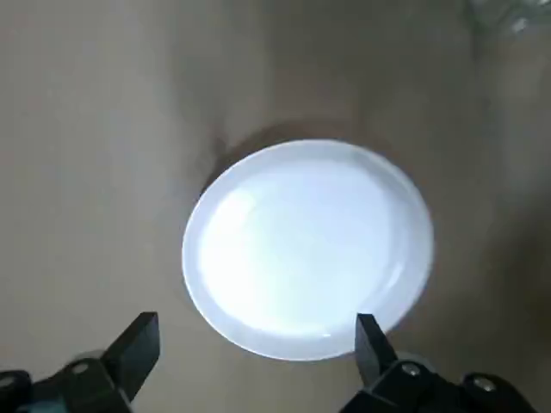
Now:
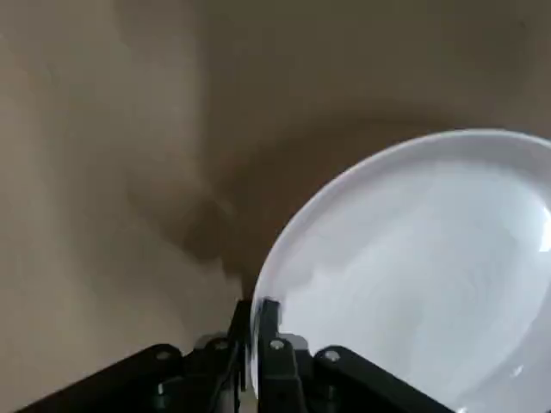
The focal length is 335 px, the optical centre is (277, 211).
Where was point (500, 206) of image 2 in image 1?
[346, 177]
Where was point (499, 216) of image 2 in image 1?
[348, 184]
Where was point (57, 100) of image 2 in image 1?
[82, 130]
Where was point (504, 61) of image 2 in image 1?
[330, 93]
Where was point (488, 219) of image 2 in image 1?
[341, 186]
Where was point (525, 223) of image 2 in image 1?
[365, 188]
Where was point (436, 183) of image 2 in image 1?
[302, 165]
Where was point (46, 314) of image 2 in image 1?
[79, 257]
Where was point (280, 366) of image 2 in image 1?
on the gripper
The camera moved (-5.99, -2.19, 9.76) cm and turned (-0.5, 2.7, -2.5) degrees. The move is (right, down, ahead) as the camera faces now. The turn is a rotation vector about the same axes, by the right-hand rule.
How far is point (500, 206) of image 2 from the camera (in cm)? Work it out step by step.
Same point in image 1: (346, 177)
Lens distortion: small
Corrected for the turn = (346, 177) rotated by (0.5, -2.7, 2.5) degrees = (331, 177)
Parallax in x = 331 - 500 = -169 px
Pixels from centre = 331 - 277 = 54 px
Depth = (focal length · move right - pixels from centre · move ahead) / parallax = (335 · (-5.99) - 54 · 9.76) / (-169) = (-2006.65 - 527.04) / (-169) = -2533.69 / (-169) = 15.0 cm
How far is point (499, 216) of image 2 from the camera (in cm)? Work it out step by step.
Same point in image 1: (348, 184)
Lens distortion: small
Corrected for the turn = (348, 184) rotated by (0.5, -2.7, 2.5) degrees = (333, 184)
Parallax in x = 333 - 499 = -166 px
Pixels from centre = 333 - 277 = 56 px
Depth = (focal length · move right - pixels from centre · move ahead) / parallax = (335 · (-5.99) - 56 · 9.76) / (-166) = (-2006.65 - 546.56) / (-166) = -2553.21 / (-166) = 15.4 cm
